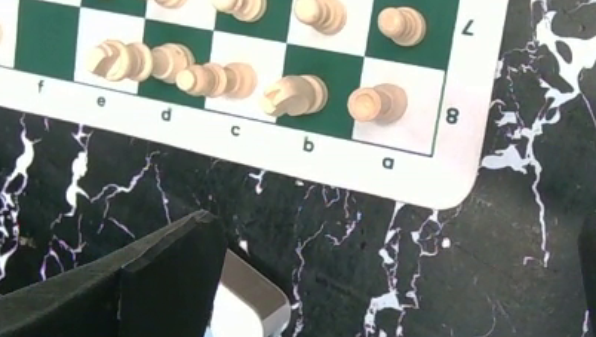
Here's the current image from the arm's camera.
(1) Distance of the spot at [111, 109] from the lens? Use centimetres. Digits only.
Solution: 33.7
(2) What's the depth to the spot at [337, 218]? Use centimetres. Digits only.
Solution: 29.4
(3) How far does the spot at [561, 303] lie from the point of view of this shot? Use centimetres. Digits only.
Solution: 25.5
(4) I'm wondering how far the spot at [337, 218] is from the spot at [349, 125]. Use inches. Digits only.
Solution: 1.7
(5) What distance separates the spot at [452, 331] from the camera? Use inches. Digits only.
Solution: 10.9
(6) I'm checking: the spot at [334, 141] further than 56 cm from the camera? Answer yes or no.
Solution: No
